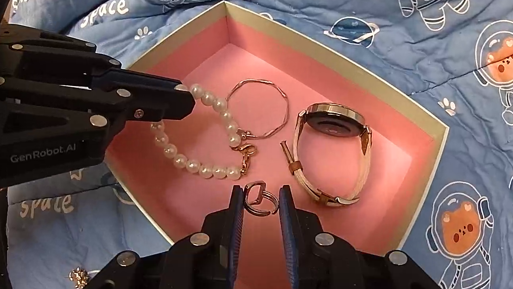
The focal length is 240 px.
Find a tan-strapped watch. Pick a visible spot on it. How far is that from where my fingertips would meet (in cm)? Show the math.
Where the fingertips would meet: at (262, 196), depth ≈ 12.9 cm
Tan-strapped watch: at (331, 119), depth ≈ 14.6 cm
Forward = object depth − fingertip depth = 14.6 − 12.9 = 1.7 cm
Right of the fingertips ≈ 4.3 cm
Down from the fingertips ≈ -4.2 cm
Straight-line distance = √(forward² + right² + down²) = √(1.7² + 4.3² + (-4.2)²) = 6.2 cm
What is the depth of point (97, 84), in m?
0.103
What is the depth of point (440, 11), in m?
0.157
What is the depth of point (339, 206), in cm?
14.9
